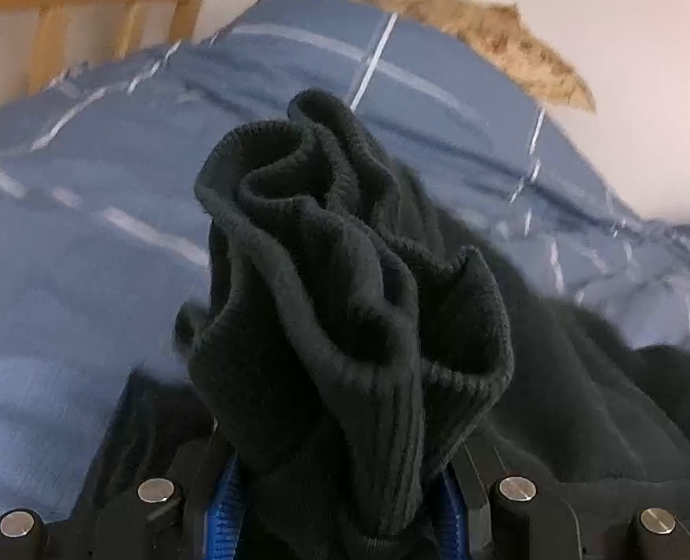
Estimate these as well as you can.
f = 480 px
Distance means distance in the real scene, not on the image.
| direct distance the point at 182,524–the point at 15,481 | 189 mm |
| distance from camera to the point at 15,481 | 184 mm |
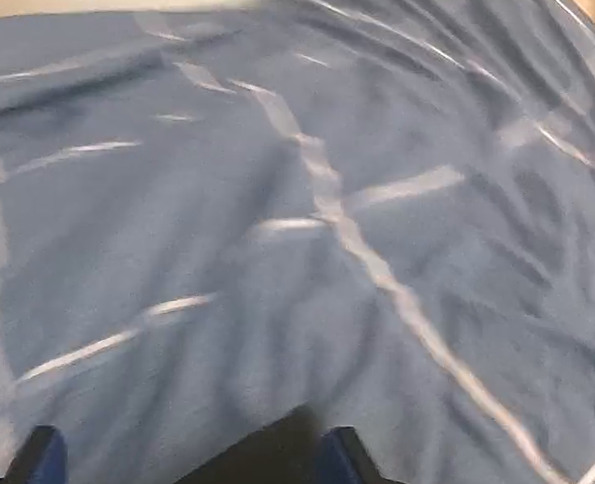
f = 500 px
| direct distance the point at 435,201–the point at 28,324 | 351 mm |
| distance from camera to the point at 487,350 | 324 mm |
